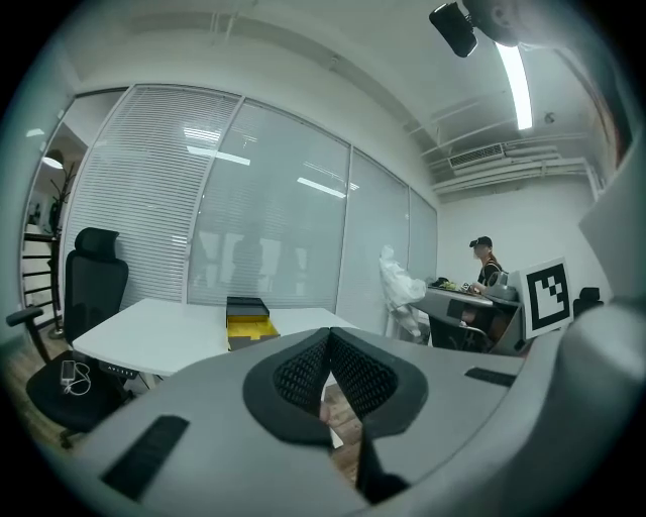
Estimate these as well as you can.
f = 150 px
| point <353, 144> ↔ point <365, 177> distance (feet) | 1.2 |
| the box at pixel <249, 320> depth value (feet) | 2.1 |
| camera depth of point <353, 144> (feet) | 4.3 |
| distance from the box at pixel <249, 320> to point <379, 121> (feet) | 8.3 |
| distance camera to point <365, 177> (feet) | 4.7 |
